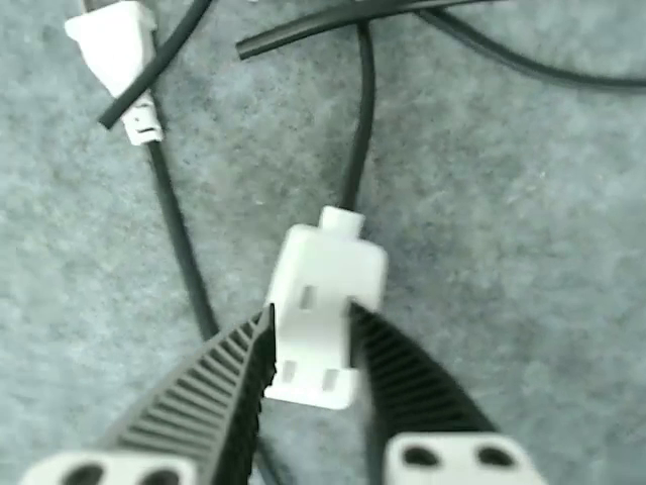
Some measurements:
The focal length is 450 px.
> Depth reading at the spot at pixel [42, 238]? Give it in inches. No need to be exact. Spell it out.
six inches
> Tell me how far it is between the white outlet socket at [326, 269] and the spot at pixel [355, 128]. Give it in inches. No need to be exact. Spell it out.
two inches
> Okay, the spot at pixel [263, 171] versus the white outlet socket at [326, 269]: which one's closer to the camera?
the white outlet socket at [326, 269]
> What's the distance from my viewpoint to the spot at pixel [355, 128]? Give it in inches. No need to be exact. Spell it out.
six inches
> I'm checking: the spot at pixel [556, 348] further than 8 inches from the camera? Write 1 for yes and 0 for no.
0
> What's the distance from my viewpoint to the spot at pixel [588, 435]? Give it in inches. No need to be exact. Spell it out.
six inches
